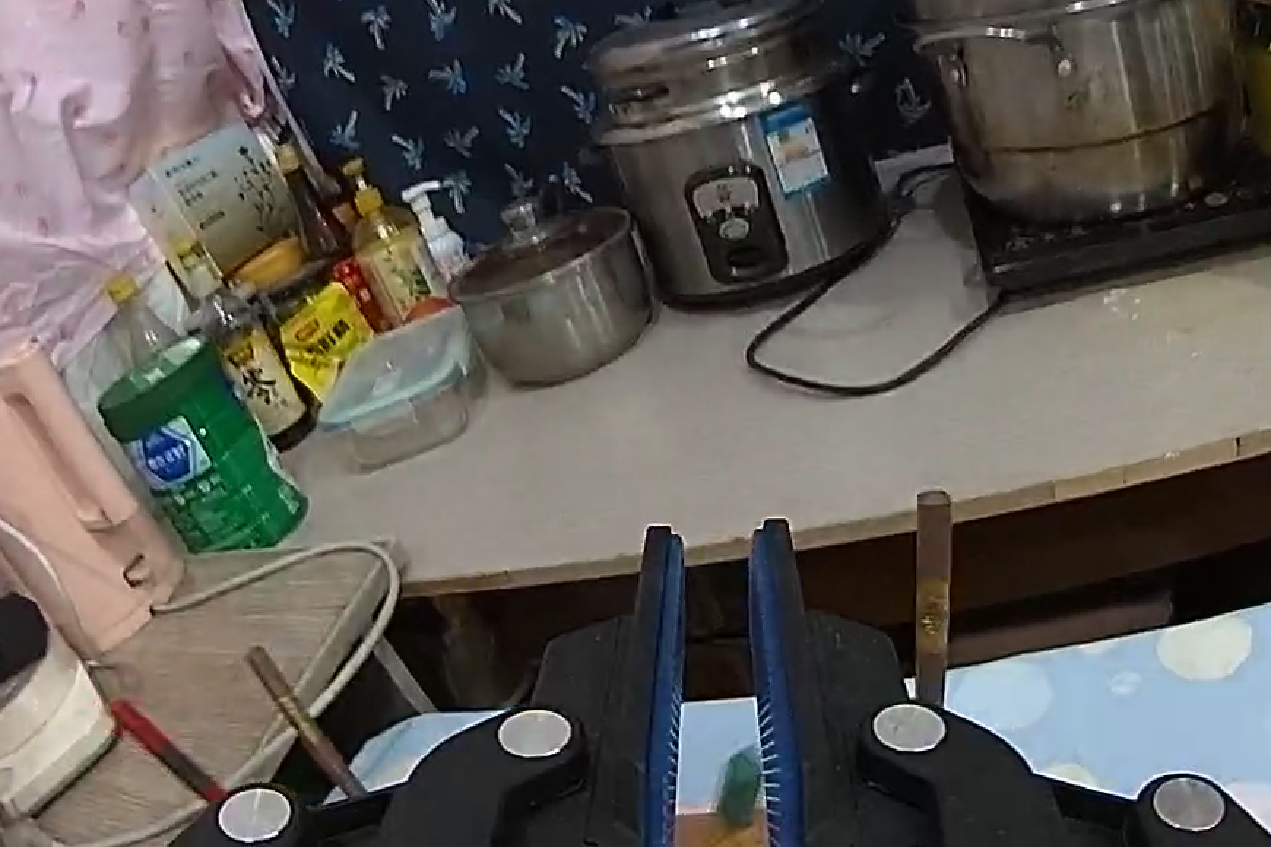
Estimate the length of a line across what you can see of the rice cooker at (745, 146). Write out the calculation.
True size ≈ 22.3 cm
Opposite edges: (622, 190), (853, 108)
Size in the image = √((853 - 622)² + (190 - 108)²) = 245 px
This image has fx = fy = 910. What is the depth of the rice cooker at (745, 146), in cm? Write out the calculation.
Distance = focal length · true size / size in the image = 910 · 22.3 / 245 = 82.8 cm
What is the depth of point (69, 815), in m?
0.41
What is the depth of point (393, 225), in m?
1.00
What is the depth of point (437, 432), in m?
0.78
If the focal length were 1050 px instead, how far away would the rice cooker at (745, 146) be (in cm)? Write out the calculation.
Distance = focal length · true size / size in the image = 1050 · 22.3 / 245 = 95.6 cm
